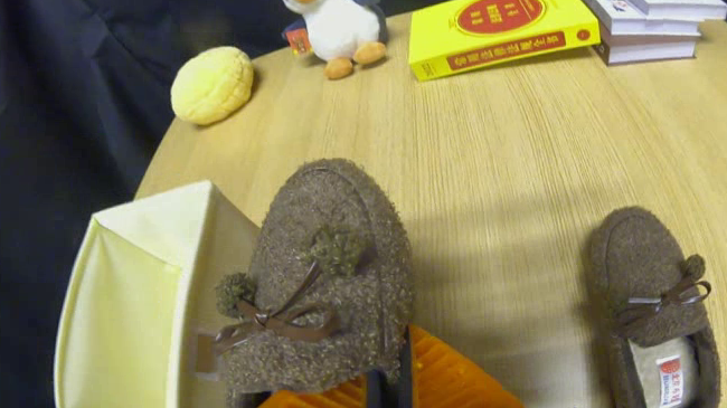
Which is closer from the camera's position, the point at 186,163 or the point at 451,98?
the point at 451,98

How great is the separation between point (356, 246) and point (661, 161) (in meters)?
0.349

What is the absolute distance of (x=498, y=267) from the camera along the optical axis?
305 mm

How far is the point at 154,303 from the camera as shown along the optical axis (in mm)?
355

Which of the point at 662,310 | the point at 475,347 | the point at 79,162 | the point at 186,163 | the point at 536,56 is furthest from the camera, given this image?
the point at 79,162

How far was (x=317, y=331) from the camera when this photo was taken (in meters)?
0.113

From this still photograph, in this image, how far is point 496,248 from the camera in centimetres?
31.7

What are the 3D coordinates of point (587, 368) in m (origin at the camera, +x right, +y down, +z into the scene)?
(0.172, 0.154, 0.222)

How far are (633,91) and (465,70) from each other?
233mm

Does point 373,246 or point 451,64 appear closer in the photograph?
point 373,246

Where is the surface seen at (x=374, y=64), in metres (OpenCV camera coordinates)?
(0.014, -0.255, 0.547)

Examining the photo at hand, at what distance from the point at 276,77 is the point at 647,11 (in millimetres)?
630

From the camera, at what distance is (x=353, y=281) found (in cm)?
12.8

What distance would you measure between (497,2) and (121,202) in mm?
1091

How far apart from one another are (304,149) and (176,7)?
2.273 ft

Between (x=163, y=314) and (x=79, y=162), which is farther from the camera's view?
(x=79, y=162)

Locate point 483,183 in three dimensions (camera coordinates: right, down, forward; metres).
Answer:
(0.123, -0.023, 0.360)

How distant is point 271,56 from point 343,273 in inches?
28.43

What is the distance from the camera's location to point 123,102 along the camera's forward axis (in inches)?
34.49

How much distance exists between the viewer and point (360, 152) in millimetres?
451

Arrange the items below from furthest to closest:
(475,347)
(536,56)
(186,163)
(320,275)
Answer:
(186,163)
(536,56)
(475,347)
(320,275)

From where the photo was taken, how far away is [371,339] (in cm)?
11.5

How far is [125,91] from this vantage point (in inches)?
34.37
